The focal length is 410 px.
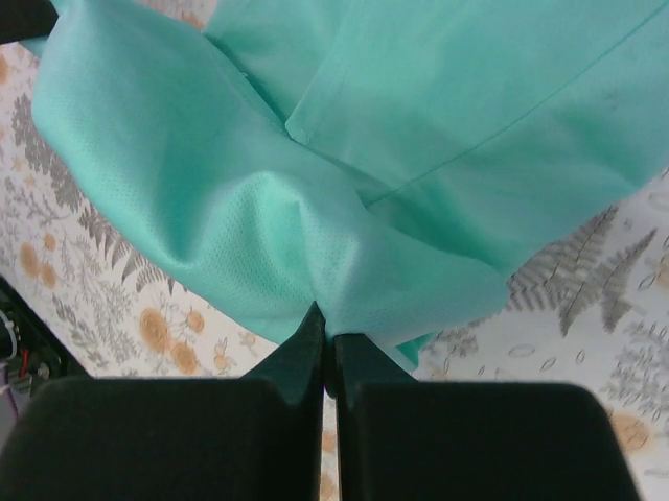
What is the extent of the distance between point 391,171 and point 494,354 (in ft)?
0.364

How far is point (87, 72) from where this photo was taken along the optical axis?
0.518 feet

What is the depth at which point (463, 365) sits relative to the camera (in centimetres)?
22.6

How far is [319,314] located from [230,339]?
0.211m

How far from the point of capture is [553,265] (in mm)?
196

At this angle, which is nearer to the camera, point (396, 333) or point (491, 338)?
point (396, 333)

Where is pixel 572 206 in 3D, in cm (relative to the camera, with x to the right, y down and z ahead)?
(10.7, -2.2, 18.3)

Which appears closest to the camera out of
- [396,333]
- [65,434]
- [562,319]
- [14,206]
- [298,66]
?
[65,434]

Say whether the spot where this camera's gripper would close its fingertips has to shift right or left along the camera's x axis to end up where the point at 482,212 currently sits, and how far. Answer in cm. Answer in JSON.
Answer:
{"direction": "right", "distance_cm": 7.1}

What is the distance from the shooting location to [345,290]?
117 mm

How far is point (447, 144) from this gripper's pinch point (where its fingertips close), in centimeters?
10.6

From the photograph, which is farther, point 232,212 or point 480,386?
point 232,212

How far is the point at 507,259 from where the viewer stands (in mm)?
194

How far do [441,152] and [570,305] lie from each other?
0.096 meters

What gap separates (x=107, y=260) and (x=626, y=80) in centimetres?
40.2

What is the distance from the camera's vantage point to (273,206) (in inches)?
5.49

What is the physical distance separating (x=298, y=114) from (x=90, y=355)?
0.353 metres

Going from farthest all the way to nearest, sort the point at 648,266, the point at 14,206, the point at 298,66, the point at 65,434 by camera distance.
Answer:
1. the point at 14,206
2. the point at 298,66
3. the point at 648,266
4. the point at 65,434

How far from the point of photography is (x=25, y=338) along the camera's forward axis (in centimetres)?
47.5

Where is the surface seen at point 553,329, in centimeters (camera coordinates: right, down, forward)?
(10.8, 3.7, 20.1)

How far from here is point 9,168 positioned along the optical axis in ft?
1.465

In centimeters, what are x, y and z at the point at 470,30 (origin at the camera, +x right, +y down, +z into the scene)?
(6.3, -10.5, 19.0)

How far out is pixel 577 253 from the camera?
0.190 metres

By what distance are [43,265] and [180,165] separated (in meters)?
0.379

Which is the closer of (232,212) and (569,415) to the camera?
(569,415)

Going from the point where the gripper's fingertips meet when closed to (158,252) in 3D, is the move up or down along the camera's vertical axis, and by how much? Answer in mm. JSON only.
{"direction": "up", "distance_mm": 20}

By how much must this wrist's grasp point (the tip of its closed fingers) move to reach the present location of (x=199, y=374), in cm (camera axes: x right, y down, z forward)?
(-11.1, 8.0, 19.1)
